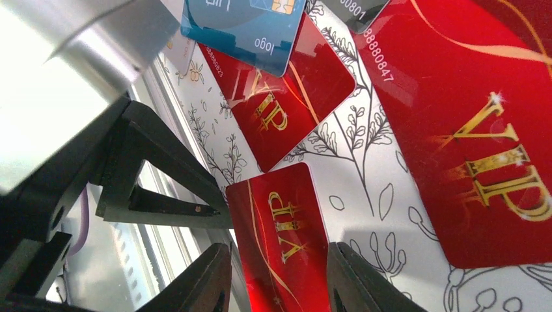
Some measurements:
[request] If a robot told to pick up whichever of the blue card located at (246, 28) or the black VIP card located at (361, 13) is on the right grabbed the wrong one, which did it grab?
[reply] The blue card
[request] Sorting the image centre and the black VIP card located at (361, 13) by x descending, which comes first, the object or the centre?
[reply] The object
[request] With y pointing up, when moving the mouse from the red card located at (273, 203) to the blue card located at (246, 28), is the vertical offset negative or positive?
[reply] Positive
